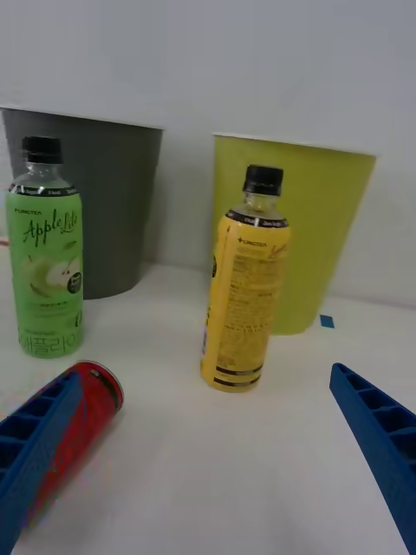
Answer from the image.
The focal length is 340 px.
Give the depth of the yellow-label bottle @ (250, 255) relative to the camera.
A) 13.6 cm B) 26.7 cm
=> B) 26.7 cm
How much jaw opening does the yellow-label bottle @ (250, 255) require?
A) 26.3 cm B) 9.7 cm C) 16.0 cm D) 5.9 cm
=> D) 5.9 cm
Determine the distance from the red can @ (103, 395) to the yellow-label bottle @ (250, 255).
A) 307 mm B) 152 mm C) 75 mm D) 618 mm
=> B) 152 mm
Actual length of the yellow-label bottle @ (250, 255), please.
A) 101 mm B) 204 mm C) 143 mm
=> B) 204 mm
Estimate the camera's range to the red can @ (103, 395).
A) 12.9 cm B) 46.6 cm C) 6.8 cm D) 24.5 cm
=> D) 24.5 cm
